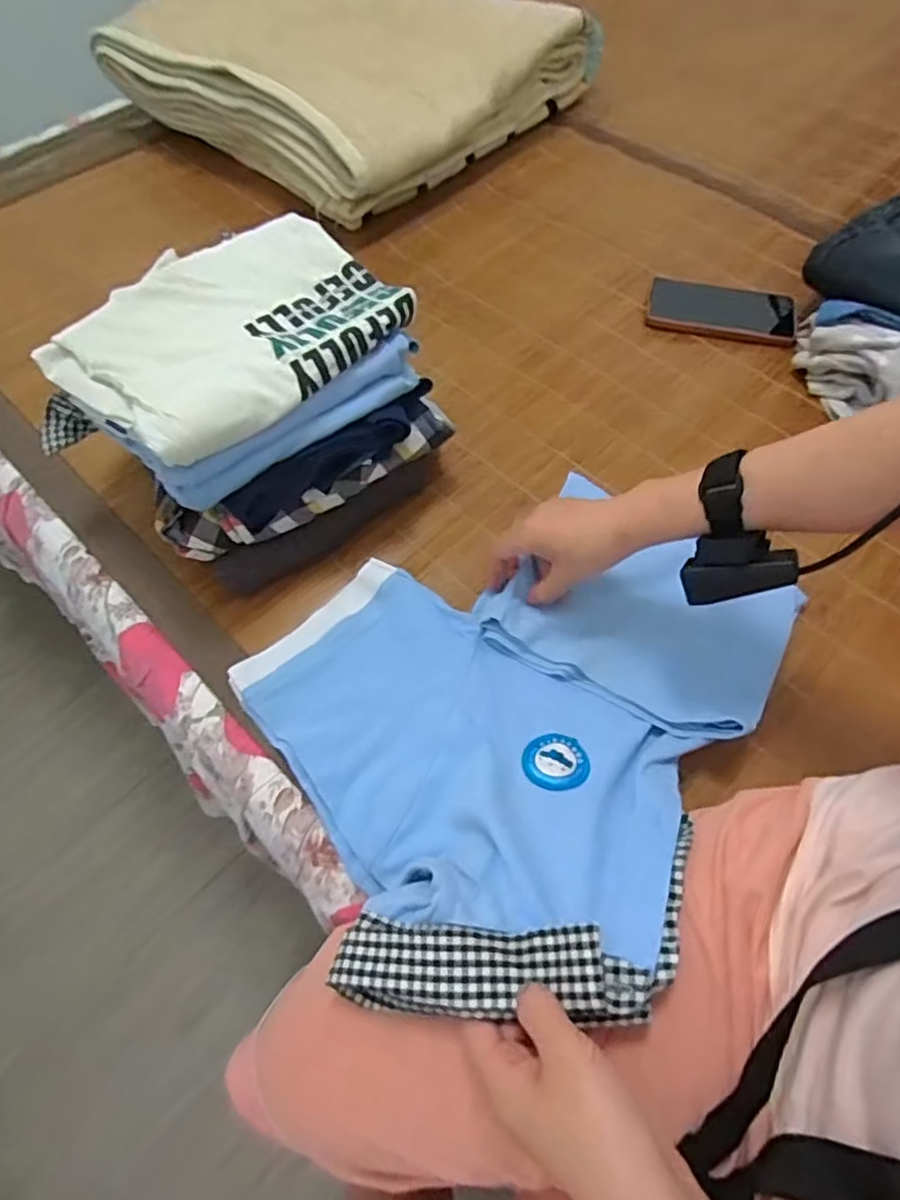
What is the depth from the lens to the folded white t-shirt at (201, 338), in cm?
51.2
